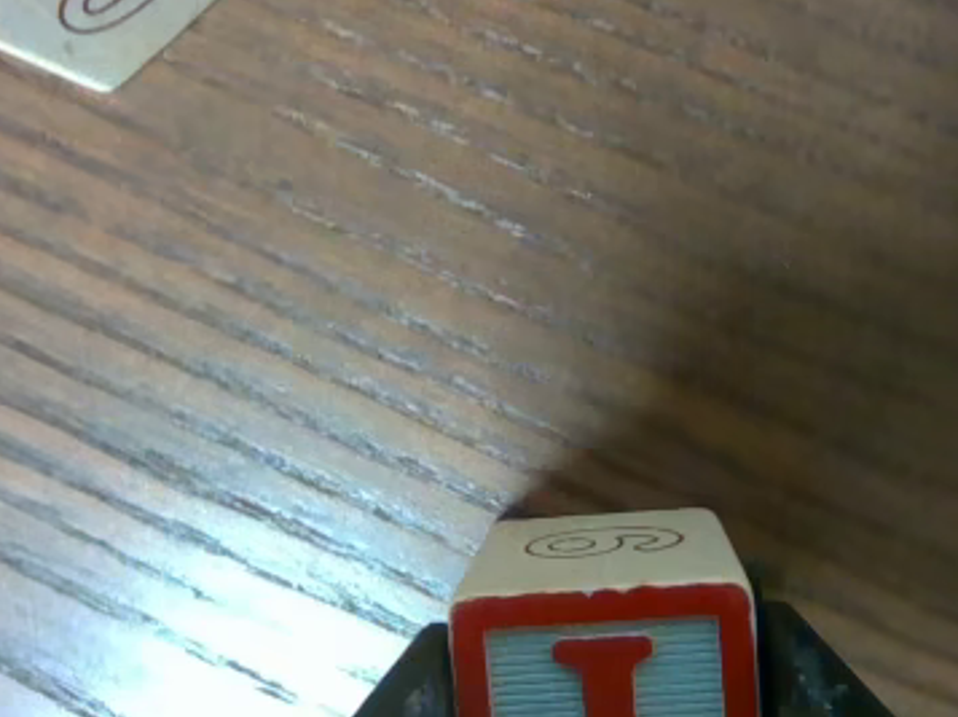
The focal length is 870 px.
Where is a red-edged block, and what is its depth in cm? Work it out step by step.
Position in the image: (602, 613)
Edge pixels: (457, 696), (754, 681)
Apparent size = sqrt((754 - 457)^2 + (696 - 681)^2) = 297 px
Real size: about 2.8 cm
Depth = focal length * real size / apparent size = 870 * 2.8 / 297 = 8.2 cm
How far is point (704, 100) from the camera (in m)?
0.110
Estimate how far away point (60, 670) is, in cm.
11.7
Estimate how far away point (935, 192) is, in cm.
11.0
